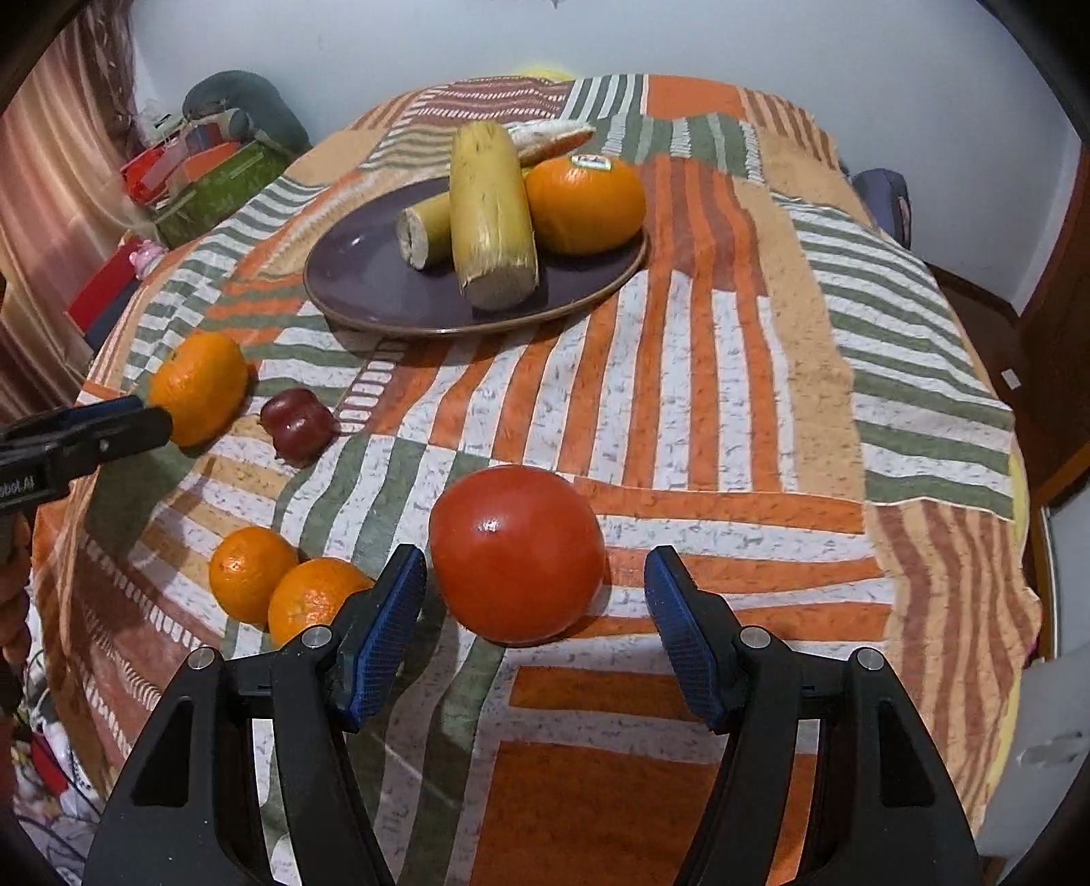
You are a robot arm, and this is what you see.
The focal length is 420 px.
<question>the red tomato located at (518, 553), width
Report lengths in cm. Digits only.</question>
<answer>4.4</answer>
<question>Would you say the purple plate located at (355, 300) or the red tomato located at (518, 553) is farther from the camera?</question>
<answer>purple plate</answer>
<question>So how far is the purple plate located at (355, 300) from the stickered orange located at (586, 205) in cm? Digits only.</question>
<answer>12.1</answer>
